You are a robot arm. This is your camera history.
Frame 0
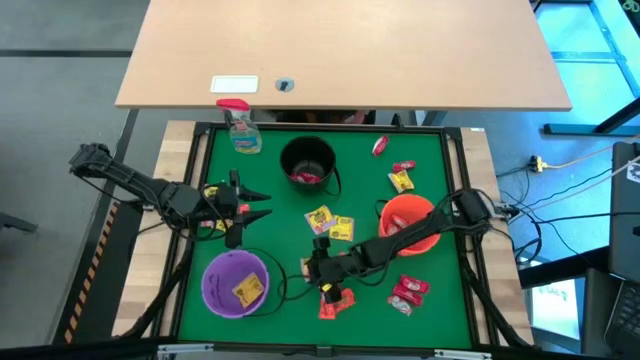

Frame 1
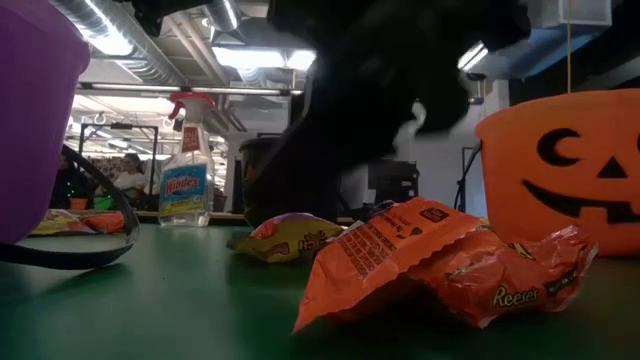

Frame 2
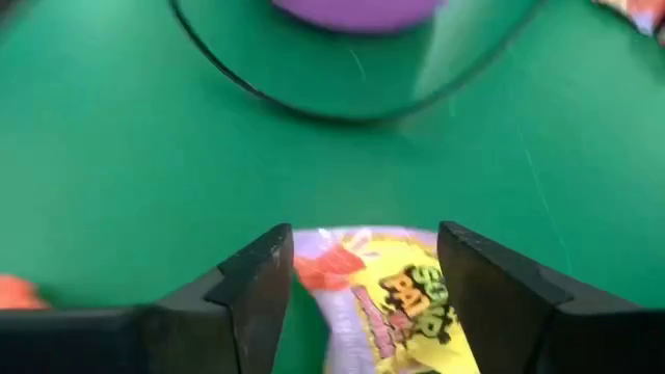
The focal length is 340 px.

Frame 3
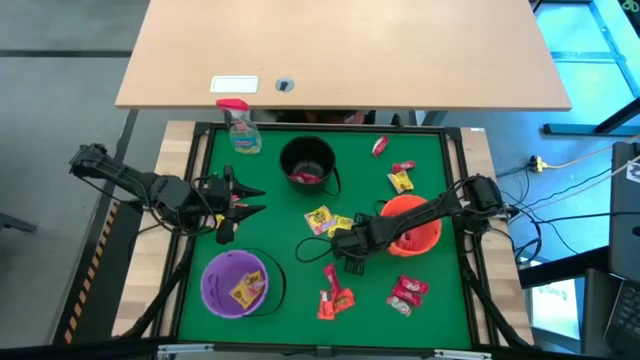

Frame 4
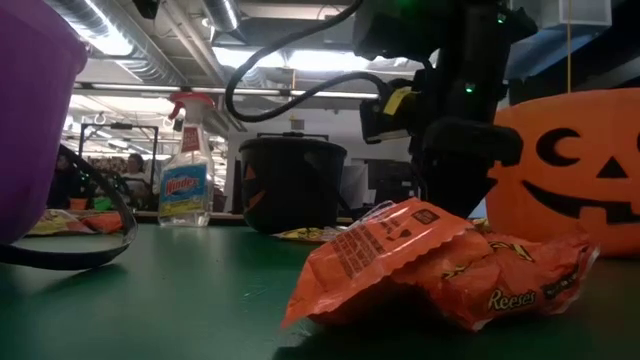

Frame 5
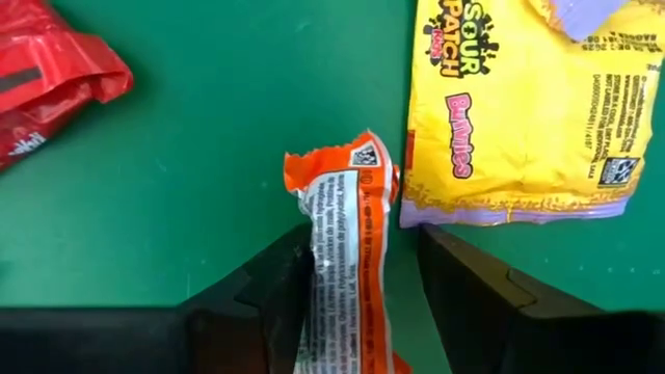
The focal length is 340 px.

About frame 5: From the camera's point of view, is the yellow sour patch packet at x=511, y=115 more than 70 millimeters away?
Yes.
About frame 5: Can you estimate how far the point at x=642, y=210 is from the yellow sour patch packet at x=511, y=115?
58 millimeters.
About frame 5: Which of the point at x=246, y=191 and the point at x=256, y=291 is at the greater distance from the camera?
The point at x=246, y=191.
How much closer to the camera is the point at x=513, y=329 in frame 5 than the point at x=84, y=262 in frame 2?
72 millimeters.
